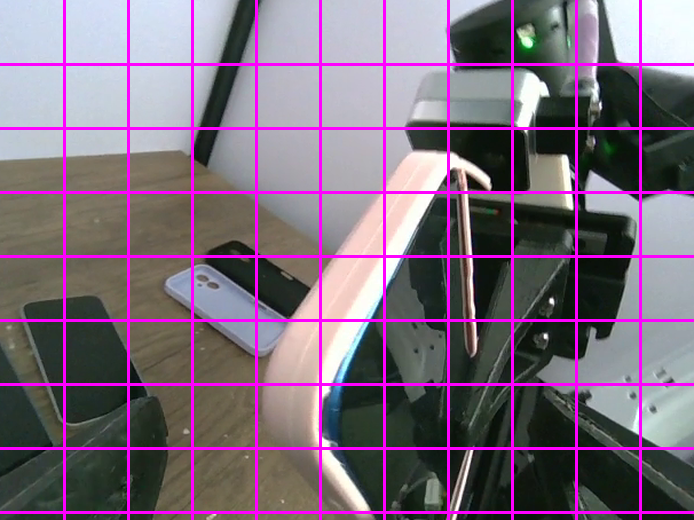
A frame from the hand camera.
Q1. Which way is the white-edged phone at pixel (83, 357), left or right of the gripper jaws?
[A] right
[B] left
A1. B

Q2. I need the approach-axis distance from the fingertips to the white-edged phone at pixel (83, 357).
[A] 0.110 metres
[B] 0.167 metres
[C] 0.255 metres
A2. C

